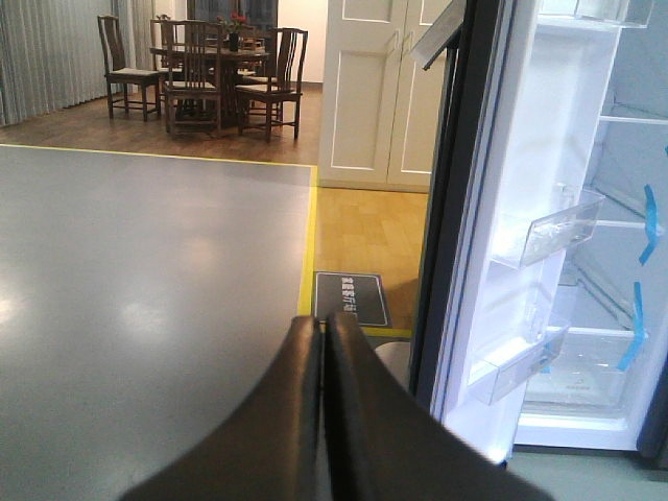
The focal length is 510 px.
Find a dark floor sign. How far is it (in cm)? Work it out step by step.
Pixel: (356, 292)
Edges: (314, 296), (386, 301)
Apparent size = sqrt((386 - 314)^2 + (301 - 296)^2) = 72 px
Physical size: about 29.3 cm
Depth = focal length * physical size / apparent size = 510 * 29.3 / 72 = 207.5 cm
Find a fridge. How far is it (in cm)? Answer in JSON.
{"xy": [541, 338], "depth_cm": 109.7}
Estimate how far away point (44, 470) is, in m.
1.226
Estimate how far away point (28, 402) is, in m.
1.436
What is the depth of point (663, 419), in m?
1.270
